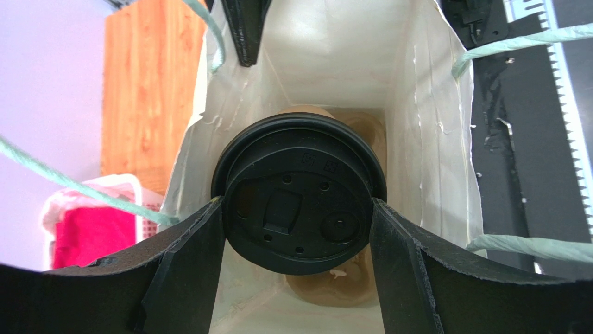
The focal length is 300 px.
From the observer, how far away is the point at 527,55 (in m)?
0.37

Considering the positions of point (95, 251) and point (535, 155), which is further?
point (95, 251)

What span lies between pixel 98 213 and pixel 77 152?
7.82 inches

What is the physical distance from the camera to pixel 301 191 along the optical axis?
0.14 meters

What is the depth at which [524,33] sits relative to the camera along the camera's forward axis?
0.38 meters

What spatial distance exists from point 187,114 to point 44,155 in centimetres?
30.3

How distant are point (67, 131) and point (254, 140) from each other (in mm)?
711

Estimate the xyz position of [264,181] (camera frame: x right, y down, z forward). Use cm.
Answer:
(-1.6, 0.5, 13.5)

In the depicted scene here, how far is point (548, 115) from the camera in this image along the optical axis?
0.35 metres

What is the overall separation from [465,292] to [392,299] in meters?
0.05

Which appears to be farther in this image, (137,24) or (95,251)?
(137,24)

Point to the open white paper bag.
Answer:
(431, 105)

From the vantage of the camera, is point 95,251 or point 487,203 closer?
point 487,203

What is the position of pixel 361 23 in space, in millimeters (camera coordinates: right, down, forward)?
(41, -99, 204)

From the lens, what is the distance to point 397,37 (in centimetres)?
21.2

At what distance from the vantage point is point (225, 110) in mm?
164

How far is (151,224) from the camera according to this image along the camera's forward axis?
1.687ft

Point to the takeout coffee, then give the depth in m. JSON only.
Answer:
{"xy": [299, 194], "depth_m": 0.138}

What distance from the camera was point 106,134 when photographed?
0.71 m
